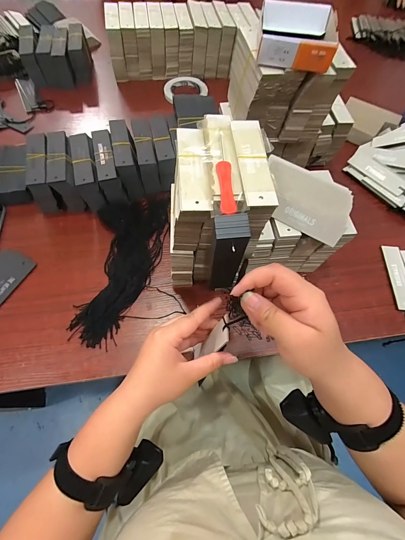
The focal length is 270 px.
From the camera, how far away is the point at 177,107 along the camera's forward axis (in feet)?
1.666

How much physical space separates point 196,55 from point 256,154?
57.2 centimetres

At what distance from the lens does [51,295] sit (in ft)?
1.389

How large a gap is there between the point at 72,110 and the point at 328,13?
55.7 cm

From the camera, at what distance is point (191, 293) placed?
445 mm

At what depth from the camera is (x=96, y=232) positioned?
490 mm

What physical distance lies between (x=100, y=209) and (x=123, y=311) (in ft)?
0.686

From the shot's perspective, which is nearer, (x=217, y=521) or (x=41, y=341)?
(x=217, y=521)

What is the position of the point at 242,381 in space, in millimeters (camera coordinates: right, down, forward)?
(89, 251, 589)

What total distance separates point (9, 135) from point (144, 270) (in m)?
0.469

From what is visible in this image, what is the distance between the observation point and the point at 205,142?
1.014 feet

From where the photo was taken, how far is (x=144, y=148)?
500mm

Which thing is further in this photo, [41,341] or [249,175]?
[41,341]

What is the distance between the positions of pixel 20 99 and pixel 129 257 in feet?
1.731

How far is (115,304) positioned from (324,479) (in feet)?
1.104

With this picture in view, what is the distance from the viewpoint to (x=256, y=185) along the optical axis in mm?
278

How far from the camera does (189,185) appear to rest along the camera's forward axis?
28.7cm

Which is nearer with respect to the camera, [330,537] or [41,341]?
[330,537]

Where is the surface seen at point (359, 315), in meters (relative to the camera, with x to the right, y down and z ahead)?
(0.260, 0.077, 0.446)

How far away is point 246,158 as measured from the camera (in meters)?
0.295

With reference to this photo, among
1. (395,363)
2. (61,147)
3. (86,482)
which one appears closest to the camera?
(86,482)

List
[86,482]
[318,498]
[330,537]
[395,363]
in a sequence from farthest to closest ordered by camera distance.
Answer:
[395,363] → [86,482] → [318,498] → [330,537]

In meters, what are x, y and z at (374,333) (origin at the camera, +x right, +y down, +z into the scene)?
(0.275, 0.103, 0.431)
